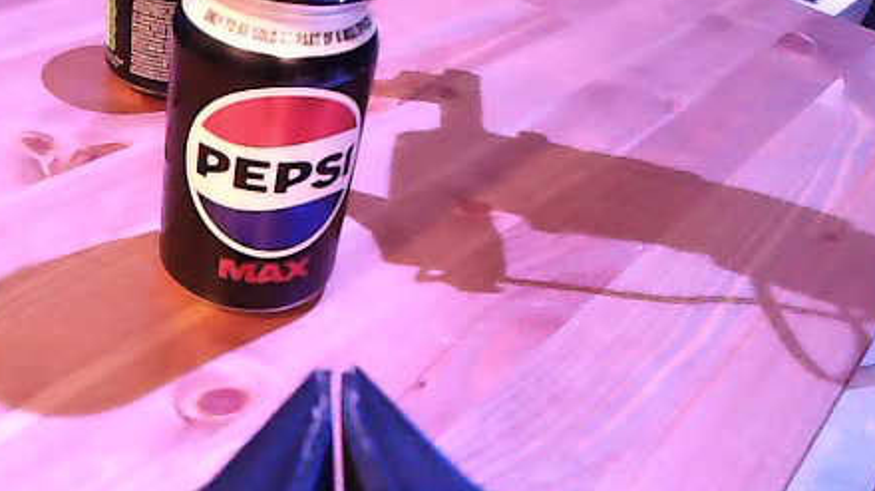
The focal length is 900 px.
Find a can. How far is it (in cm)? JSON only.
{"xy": [273, 76], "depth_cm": 25.1}
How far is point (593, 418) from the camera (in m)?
0.303
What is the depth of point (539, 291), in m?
0.354
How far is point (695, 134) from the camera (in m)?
0.482
